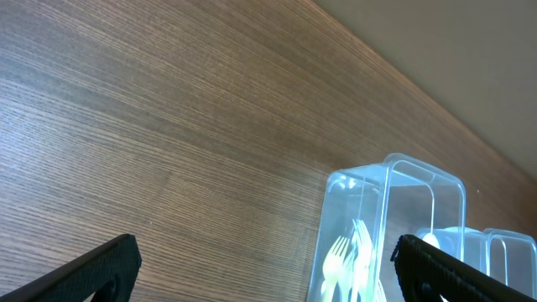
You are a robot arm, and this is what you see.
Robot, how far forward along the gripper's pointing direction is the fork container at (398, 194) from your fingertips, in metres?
0.259 metres
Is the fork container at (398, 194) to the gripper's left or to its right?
right
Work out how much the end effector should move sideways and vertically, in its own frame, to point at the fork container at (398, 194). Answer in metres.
0.189 metres right, 0.158 metres down
